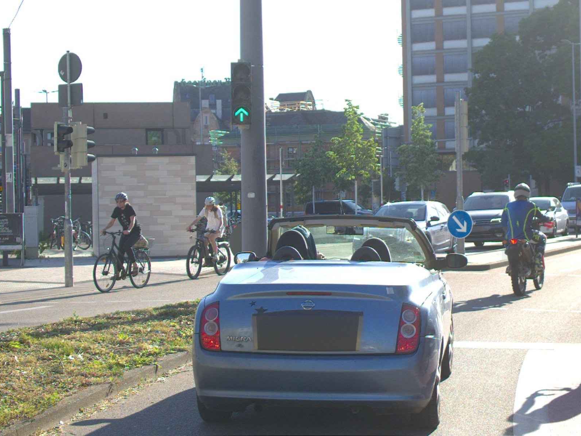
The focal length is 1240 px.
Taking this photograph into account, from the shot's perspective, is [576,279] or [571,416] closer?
[571,416]

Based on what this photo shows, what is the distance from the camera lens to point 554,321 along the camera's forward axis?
15.6m

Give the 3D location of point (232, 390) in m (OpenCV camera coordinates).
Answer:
(-0.36, 1.07, 7.77)

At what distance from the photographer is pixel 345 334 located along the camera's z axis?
7.83m

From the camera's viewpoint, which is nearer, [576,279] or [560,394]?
[560,394]

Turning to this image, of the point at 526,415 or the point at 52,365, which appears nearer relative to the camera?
the point at 526,415

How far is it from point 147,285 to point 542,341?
468 inches

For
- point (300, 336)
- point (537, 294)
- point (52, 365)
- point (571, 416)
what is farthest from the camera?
point (537, 294)

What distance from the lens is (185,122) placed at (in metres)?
72.5

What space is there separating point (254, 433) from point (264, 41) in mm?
8807

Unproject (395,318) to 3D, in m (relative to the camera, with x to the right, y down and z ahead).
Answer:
(0.65, 0.62, 7.72)

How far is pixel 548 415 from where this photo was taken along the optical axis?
8928 millimetres

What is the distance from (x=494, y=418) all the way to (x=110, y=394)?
9.30 ft

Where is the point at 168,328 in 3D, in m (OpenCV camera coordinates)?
(-1.27, 1.14, 13.00)

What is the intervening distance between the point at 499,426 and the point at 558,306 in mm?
9669

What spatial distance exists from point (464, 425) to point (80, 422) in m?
2.62

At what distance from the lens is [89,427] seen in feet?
27.6

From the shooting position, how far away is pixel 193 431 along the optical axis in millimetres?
8283

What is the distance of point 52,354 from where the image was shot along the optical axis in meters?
11.0

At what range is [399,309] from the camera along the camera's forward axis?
776 centimetres

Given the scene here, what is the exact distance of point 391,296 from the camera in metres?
7.76

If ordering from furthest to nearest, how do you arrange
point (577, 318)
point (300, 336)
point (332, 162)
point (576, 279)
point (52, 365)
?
point (332, 162) → point (576, 279) → point (577, 318) → point (52, 365) → point (300, 336)

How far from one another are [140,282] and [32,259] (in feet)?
19.1
